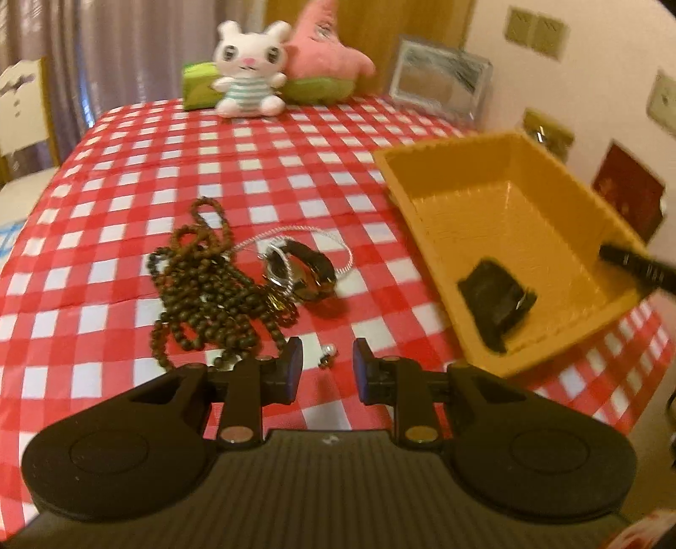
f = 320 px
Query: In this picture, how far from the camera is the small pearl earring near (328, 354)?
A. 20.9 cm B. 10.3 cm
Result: A.
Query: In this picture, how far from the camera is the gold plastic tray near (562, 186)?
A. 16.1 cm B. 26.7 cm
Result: B.
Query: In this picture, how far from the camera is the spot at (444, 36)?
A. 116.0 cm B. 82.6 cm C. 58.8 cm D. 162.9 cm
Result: C.
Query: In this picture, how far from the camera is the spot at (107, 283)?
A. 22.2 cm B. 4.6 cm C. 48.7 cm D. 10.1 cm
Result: A.
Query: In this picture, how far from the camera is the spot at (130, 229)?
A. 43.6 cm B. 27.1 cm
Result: B.
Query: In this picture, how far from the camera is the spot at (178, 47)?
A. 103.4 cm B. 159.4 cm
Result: A.
